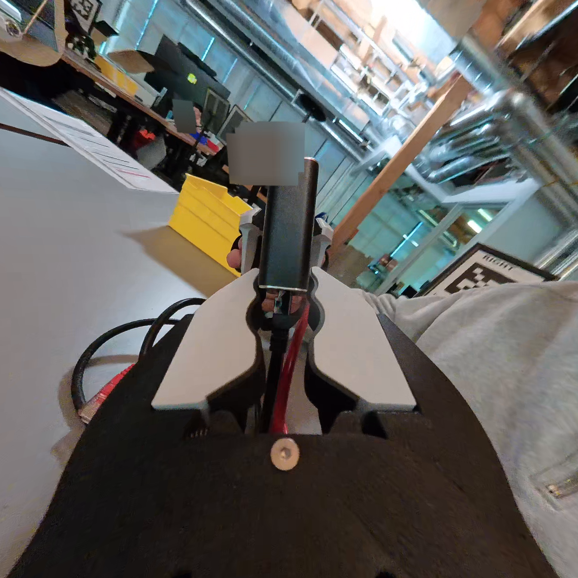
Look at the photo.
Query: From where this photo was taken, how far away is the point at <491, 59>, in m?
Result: Roughly 1.970 m from the viewpoint.
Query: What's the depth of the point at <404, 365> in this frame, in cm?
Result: 7.3 cm.
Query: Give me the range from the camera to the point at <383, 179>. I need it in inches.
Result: The point at <383, 179> sits about 105.9 in away.
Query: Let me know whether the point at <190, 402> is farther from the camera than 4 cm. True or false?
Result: true
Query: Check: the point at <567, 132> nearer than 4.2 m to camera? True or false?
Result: true
